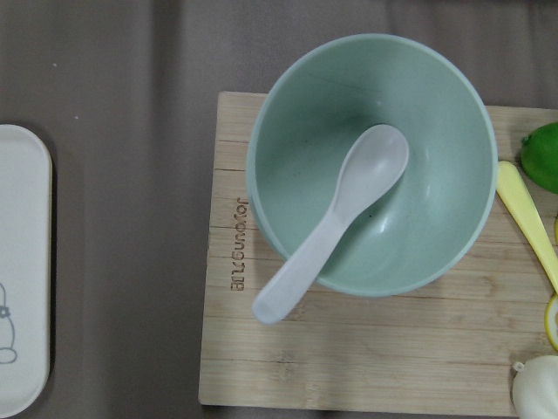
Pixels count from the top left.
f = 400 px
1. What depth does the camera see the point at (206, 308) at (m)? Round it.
About 0.30 metres.
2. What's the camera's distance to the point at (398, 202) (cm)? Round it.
About 26 centimetres.
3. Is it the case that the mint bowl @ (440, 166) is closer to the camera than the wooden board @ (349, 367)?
Yes.
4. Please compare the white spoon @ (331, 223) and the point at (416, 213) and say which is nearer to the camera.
The white spoon @ (331, 223).
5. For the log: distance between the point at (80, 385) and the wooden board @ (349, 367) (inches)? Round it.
About 8 inches.
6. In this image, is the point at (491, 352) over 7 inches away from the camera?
Yes.
